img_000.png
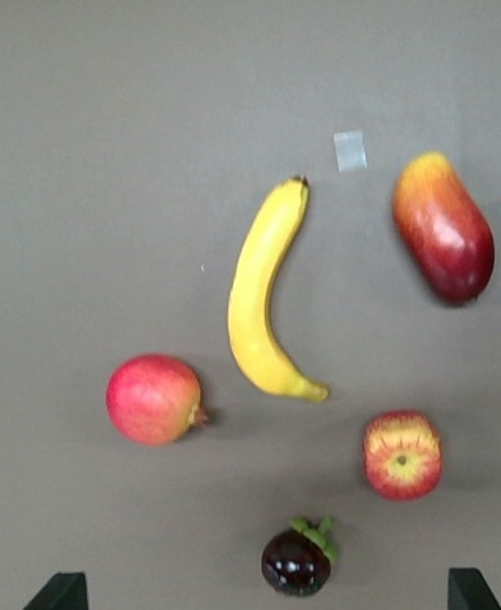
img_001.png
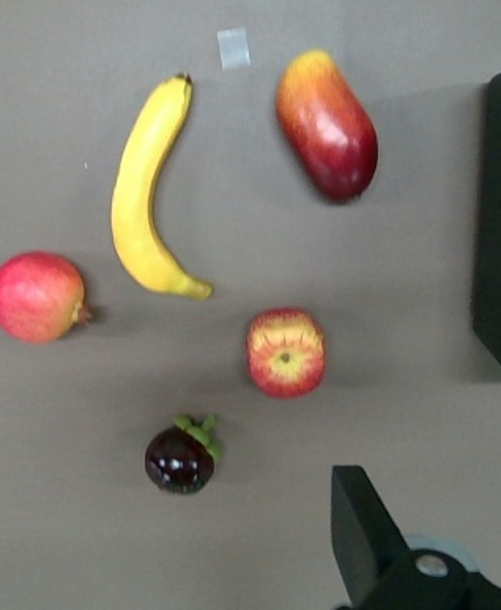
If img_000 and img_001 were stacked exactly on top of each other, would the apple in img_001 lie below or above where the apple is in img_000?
above
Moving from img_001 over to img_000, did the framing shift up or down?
up
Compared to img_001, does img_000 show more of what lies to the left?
yes
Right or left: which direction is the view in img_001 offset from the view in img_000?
right
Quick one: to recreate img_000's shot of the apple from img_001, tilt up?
yes
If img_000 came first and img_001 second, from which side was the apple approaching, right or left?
right
